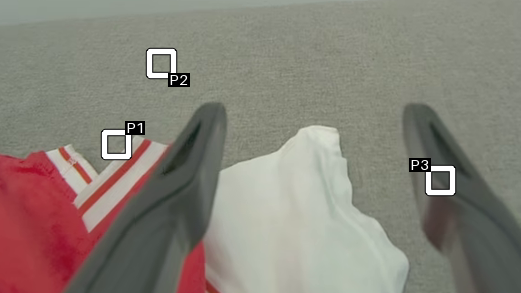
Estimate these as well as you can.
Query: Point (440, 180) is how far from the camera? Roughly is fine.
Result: about 8 cm
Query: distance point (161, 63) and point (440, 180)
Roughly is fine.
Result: about 32 cm
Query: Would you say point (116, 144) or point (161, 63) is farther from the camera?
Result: point (161, 63)
